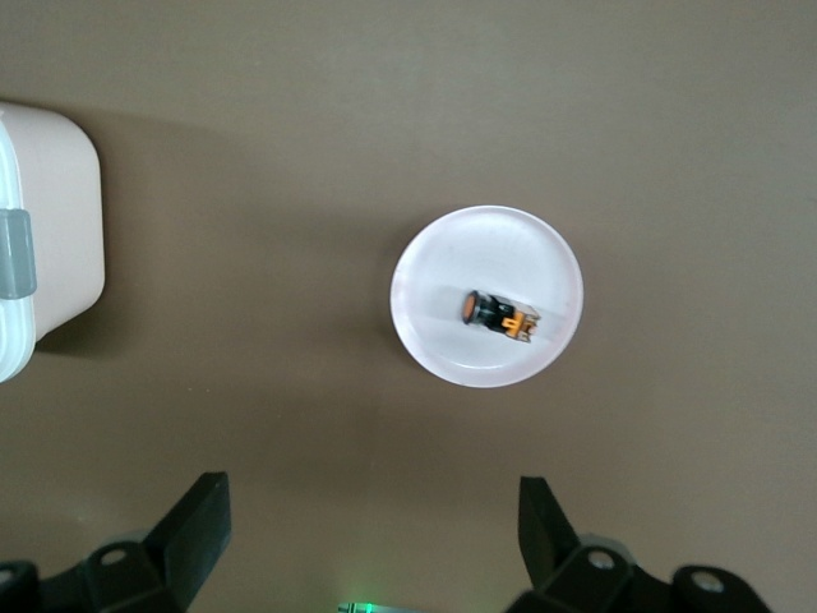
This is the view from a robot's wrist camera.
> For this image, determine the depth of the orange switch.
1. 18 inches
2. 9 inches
1
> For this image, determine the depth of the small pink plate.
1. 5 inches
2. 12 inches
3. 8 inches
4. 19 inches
4
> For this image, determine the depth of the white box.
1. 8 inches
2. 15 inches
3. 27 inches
2
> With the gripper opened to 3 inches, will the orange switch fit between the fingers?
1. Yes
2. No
1
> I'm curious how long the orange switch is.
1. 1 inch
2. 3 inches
2
